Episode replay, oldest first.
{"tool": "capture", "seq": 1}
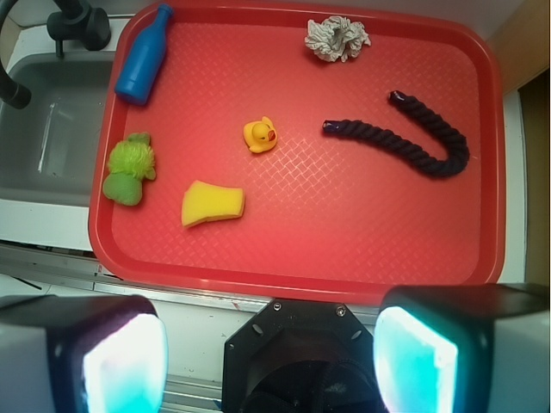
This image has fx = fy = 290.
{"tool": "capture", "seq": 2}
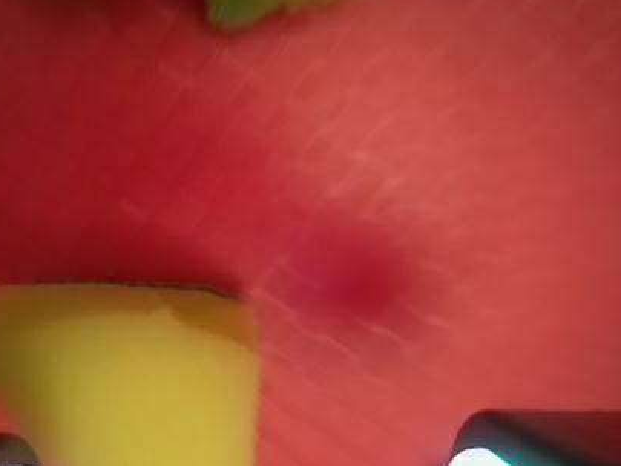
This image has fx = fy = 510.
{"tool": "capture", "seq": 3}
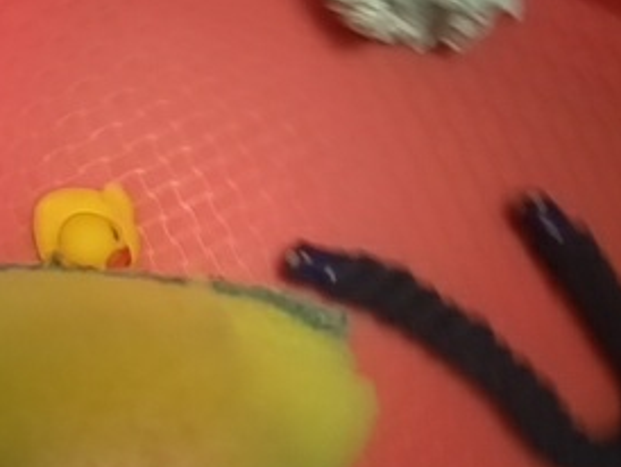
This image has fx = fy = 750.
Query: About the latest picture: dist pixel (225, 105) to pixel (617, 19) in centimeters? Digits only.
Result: 14.5
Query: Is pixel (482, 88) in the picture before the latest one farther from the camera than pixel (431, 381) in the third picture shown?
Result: no
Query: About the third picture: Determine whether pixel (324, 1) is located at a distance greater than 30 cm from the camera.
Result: no
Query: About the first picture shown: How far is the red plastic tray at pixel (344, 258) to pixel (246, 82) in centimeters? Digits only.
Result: 21.5
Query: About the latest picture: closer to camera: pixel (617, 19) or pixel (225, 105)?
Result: pixel (225, 105)
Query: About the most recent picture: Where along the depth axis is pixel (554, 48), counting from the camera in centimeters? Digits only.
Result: 28.4
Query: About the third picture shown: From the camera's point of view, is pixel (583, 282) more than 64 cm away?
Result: no
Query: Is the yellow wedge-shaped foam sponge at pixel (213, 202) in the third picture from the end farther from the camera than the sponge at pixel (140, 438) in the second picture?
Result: yes
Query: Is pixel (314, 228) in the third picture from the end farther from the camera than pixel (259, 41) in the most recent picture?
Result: yes
